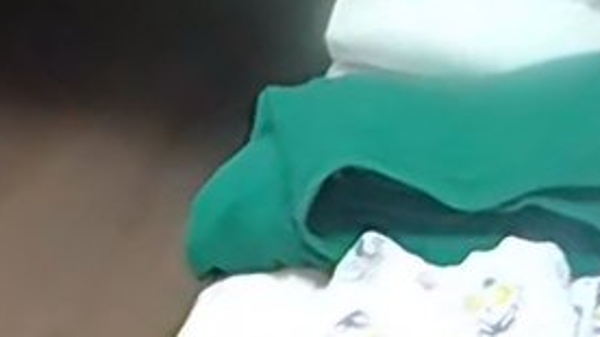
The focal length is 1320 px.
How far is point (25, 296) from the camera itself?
5.271ft

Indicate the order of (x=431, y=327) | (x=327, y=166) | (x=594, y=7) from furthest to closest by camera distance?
1. (x=594, y=7)
2. (x=327, y=166)
3. (x=431, y=327)

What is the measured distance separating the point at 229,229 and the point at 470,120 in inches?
6.29

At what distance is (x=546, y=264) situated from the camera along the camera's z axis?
25.72 inches

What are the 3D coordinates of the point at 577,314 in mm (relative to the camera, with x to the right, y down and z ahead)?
(135, 71, 640)

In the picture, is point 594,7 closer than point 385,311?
No

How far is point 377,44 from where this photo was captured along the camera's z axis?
96.0 cm

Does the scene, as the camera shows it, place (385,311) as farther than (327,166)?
No

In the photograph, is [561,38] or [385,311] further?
[561,38]

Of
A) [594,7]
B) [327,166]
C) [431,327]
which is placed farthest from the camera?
[594,7]

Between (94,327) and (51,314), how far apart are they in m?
0.070

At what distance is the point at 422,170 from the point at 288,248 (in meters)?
0.088

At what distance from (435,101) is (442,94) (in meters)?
0.021

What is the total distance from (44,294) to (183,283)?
18.9cm

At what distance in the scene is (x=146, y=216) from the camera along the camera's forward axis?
5.296ft

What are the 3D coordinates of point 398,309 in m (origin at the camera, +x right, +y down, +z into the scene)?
(0.049, 0.070, 0.656)

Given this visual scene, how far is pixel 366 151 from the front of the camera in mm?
728

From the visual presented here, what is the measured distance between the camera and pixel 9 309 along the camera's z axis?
1.590m

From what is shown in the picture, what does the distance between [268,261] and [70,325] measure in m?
0.862

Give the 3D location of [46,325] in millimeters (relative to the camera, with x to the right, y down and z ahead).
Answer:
(-303, 187, 1572)

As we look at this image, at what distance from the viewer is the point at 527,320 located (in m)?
0.623

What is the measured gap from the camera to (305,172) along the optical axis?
746 mm

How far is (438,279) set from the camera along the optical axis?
2.187ft
